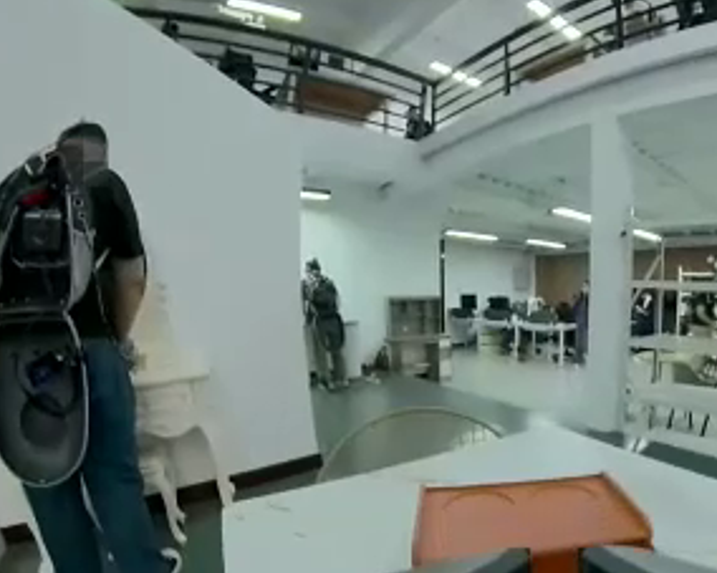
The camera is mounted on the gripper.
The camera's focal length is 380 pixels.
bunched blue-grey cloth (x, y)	not in this picture
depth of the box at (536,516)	0.3 m
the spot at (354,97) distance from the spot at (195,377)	3.6 m
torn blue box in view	no
